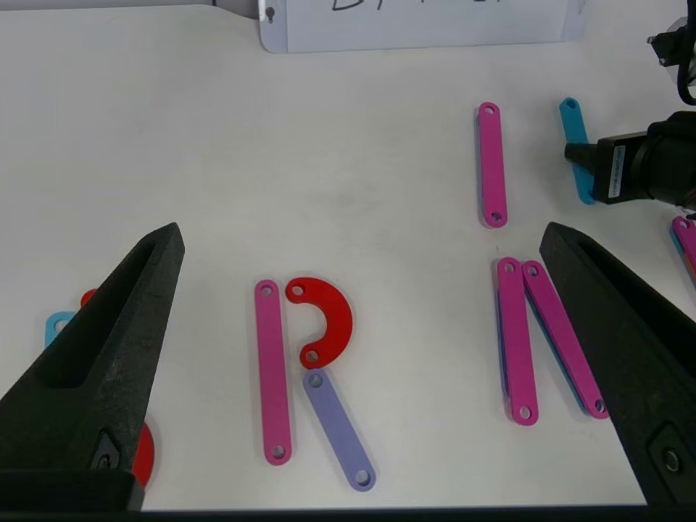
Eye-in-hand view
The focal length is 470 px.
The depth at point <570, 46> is 522 mm.
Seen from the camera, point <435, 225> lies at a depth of 403 mm.
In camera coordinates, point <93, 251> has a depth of 345 mm.
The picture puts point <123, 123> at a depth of 393 mm.
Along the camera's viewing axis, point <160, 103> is 407 mm out.
